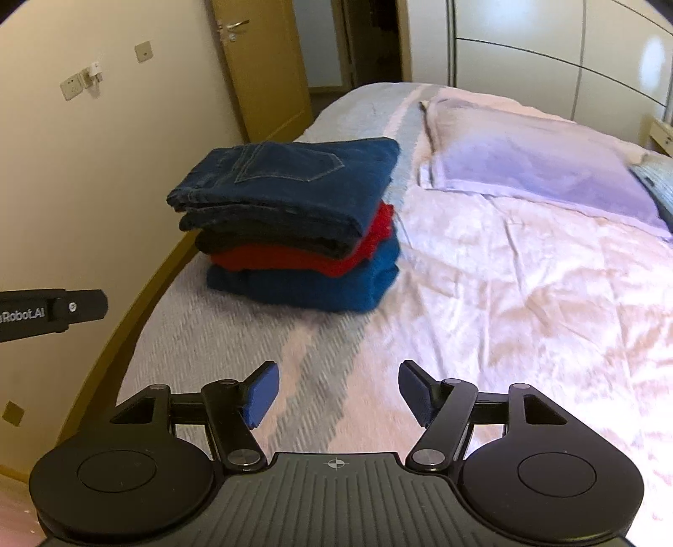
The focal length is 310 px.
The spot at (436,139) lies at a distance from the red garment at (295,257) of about 21 inches.
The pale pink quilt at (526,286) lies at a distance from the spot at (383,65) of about 158 inches.
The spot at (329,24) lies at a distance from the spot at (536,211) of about 117 inches.
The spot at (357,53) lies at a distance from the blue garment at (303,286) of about 134 inches.
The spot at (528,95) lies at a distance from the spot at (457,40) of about 24 inches.
